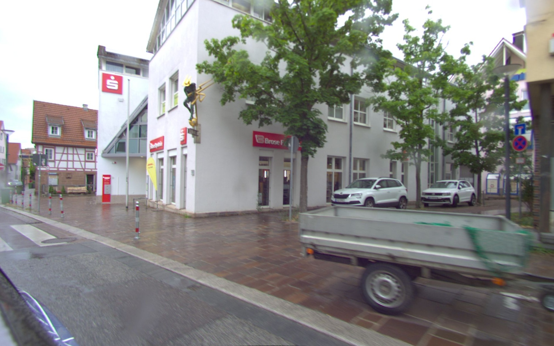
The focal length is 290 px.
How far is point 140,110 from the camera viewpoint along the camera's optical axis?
60.4 feet

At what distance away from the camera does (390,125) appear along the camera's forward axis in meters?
19.3

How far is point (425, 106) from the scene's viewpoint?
13.4 m

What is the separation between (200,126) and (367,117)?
10.8 metres

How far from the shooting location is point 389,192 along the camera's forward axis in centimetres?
1305

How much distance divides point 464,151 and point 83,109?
42753mm

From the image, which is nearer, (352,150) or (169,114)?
(169,114)

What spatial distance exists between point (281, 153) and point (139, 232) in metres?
12.9

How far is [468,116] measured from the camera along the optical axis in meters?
20.9

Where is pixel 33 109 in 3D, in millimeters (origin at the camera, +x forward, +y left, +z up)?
(33549, 27896, 7017)

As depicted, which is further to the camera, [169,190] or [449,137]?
[449,137]

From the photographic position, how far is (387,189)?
13.1 m

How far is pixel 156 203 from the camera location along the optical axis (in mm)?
15877

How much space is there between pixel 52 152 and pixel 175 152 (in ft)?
89.8

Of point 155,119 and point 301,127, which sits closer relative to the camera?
point 301,127

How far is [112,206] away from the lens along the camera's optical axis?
19199mm

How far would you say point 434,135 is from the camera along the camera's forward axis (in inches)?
595

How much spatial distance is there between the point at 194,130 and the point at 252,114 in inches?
98.5

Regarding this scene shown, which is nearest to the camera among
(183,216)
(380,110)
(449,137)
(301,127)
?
(301,127)

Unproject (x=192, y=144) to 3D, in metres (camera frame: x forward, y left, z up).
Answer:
(11.31, 3.14, 1.05)

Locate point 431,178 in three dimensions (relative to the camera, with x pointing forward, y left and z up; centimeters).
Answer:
(2189, -1204, -50)

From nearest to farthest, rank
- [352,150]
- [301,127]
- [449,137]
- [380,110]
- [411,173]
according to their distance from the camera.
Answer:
[301,127] → [380,110] → [352,150] → [411,173] → [449,137]

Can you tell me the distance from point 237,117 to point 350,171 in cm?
744
